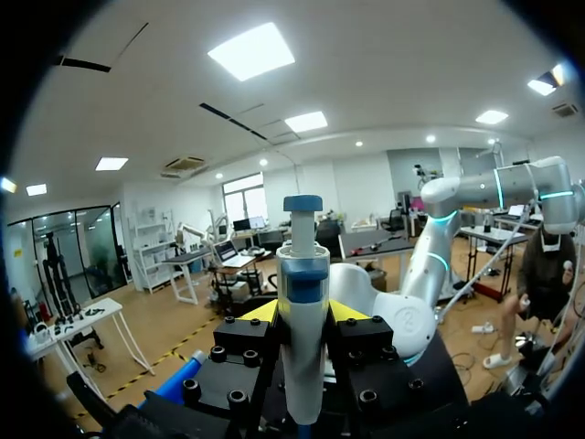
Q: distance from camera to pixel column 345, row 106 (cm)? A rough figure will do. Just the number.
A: 240
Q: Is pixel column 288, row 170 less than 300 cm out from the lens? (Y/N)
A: N.
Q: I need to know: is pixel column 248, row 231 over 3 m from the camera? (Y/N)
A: Y.
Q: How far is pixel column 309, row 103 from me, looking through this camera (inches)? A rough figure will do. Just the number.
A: 89
